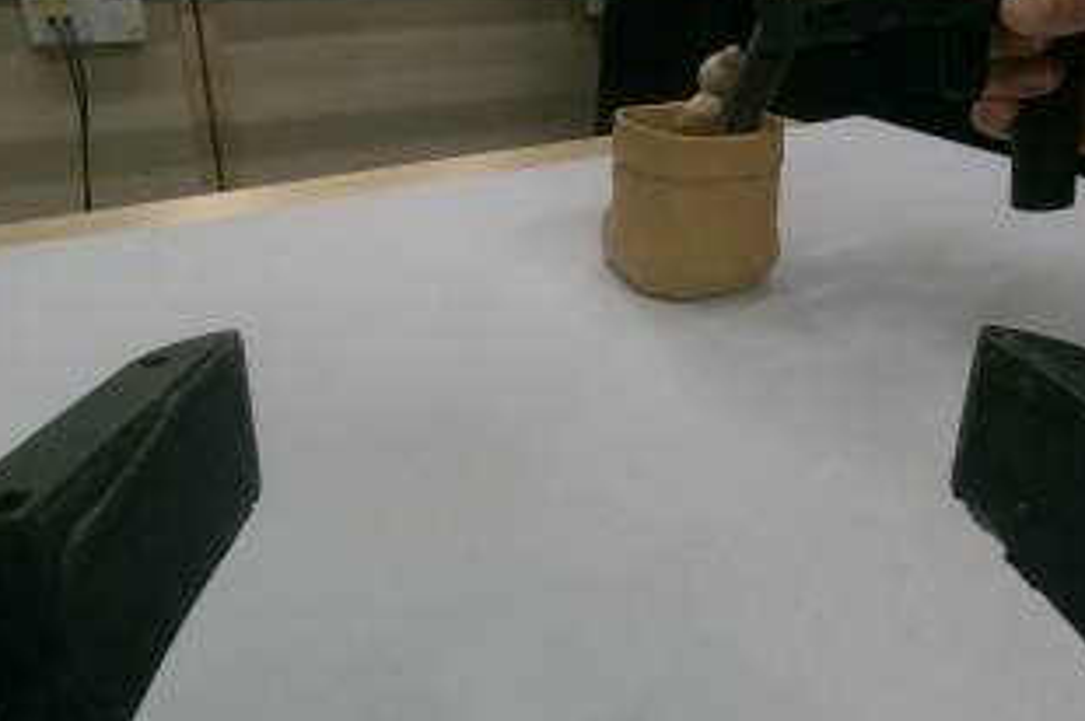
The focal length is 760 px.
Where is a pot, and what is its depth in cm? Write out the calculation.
Location: (691, 204)
Edges: (688, 300), (695, 128)
Span in the image = sqrt((695 - 688)^2 + (300 - 128)^2) = 172 px
True span ≈ 7.7 cm
Distance from the camera = focal length * true span / span in the image = 760 * 7.7 / 172 = 34.0 cm
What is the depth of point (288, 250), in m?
0.380
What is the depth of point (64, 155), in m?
1.293
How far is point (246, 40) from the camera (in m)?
1.373
